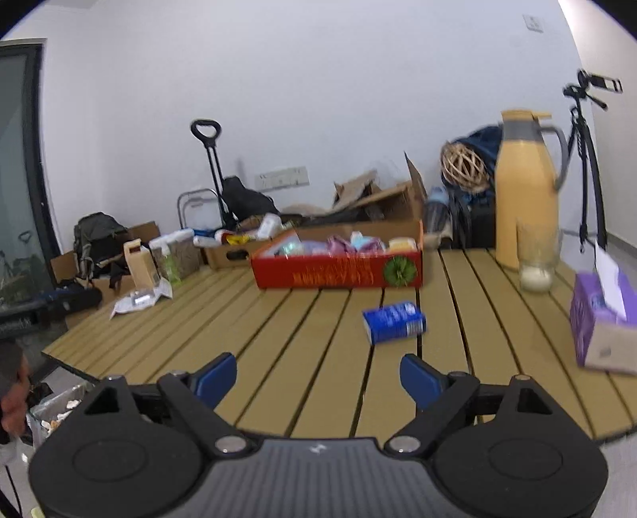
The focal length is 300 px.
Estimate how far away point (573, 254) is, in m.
0.899
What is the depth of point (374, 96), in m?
1.015
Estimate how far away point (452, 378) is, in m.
0.092
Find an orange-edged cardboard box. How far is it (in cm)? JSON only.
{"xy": [399, 268], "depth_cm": 48.5}
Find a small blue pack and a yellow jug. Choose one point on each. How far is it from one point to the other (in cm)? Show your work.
Small blue pack: at (399, 320), depth ≈ 36.3 cm
Yellow jug: at (527, 184), depth ≈ 41.0 cm
Gap in the image plane ≈ 35.3 cm
Depth gap = 41.0 - 36.3 = 4.7 cm
Total distance = √(gap in the image plane² + depth gap²) = √(35.3² + 4.7²) = 35.6 cm
